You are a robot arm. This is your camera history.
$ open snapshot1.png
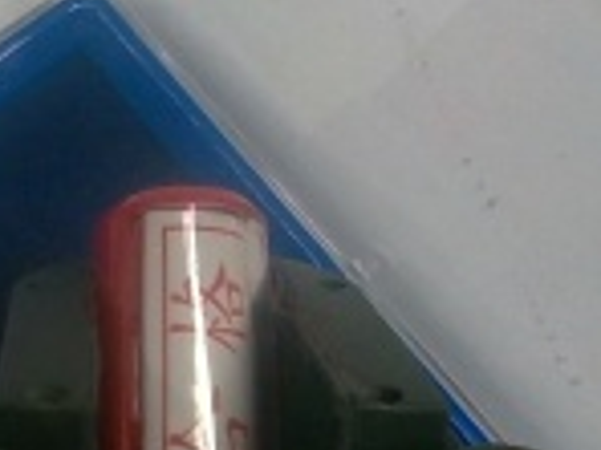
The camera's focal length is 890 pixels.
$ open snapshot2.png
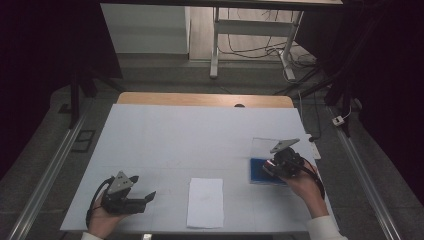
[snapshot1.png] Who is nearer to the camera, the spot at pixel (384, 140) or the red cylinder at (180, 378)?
The red cylinder at (180, 378)
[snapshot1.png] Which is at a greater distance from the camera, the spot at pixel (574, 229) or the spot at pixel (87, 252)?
The spot at pixel (574, 229)
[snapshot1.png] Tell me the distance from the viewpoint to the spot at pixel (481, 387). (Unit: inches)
6.5 inches
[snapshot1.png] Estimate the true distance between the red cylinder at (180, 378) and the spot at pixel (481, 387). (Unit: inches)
3.6 inches
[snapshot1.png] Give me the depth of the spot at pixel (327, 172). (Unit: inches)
6.6 inches
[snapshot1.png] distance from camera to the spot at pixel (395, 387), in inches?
3.1 inches
